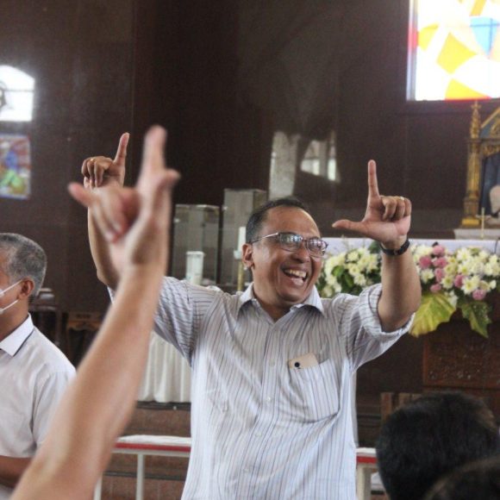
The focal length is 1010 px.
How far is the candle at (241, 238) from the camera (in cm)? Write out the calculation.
Opposite edges: (242, 226), (240, 251)
Physical span ≈ 21.7 cm
Span in the image = √((242 - 240)² + (251 - 226)²) = 25 px
Depth = focal length · physical span / span in the image = 1010 · 21.7 / 25 = 876.7 cm
